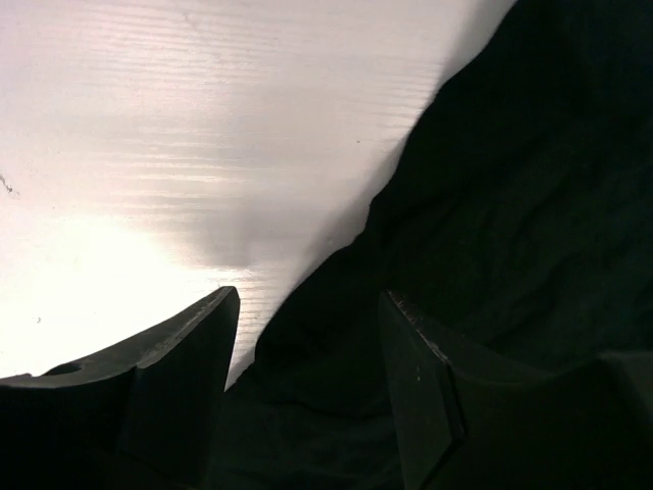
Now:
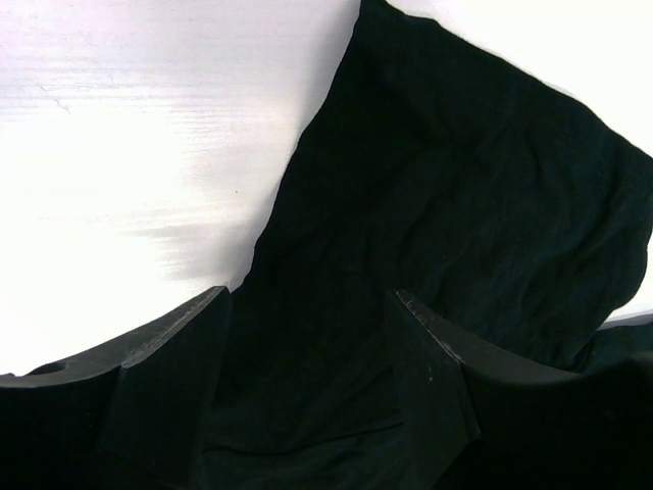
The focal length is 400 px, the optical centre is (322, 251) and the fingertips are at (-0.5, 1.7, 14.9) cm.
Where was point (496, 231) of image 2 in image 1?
[630, 223]
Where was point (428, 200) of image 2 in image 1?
[563, 179]
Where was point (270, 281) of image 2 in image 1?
[380, 245]
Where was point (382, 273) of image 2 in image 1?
[494, 252]
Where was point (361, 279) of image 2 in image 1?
[472, 255]
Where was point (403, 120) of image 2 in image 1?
[560, 84]
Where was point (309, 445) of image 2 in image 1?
[381, 413]
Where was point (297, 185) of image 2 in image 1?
[426, 143]
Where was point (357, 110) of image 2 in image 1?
[512, 66]
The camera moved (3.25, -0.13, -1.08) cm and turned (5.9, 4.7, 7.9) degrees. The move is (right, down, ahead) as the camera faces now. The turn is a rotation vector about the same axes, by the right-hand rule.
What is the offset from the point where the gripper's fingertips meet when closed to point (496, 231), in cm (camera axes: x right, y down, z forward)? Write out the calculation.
In image 1: (630, 223)
Lens distortion: small
Corrected for the turn = (630, 223) rotated by (-5.9, -4.7, -7.9) degrees = (575, 227)
Disparity in x = 575 - 496 = 79 px
Pixels from centre = 575 - 322 = 253 px
Depth = (focal length * move right - pixels from centre * move ahead) / disparity = (400 * 3.25 - 253 * (-1.08)) / 79 = (1300 - (-273.24)) / 79 = 1573.24 / 79 = 19.9 cm
Right of the camera = (x - centre x) * depth / focal length = (496 - 322) * 19.9 / 400 = 8.7 cm
Down from the camera = (y - centre y) * depth / focal length = (231 - 251) * 19.9 / 400 = -1.0 cm
From the fingertips = (right, down, depth) - fingertips = (8.7, -1.0, 19.9) - (-0.5, 1.7, 14.9) = (9.2, -2.7, 5.0) cm
Between the fingers? no
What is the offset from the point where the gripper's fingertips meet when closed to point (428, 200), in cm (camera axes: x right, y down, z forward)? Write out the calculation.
In image 1: (563, 179)
Lens distortion: small
Corrected for the turn = (563, 179) rotated by (-5.9, -4.7, -7.9) degrees = (508, 195)
Disparity in x = 508 - 428 = 80 px
Pixels from centre = 508 - 322 = 186 px
Depth = (focal length * move right - pixels from centre * move ahead) / disparity = (400 * 3.25 - 186 * (-1.08)) / 80 = (1300 - (-200.88)) / 80 = 1500.88 / 80 = 18.8 cm
Right of the camera = (x - centre x) * depth / focal length = (428 - 322) * 18.8 / 400 = 5.0 cm
Down from the camera = (y - centre y) * depth / focal length = (200 - 251) * 18.8 / 400 = -2.4 cm
From the fingertips = (right, down, depth) - fingertips = (5.0, -2.4, 18.8) - (-0.5, 1.7, 14.9) = (5.5, -4.1, 3.9) cm
Between the fingers? no
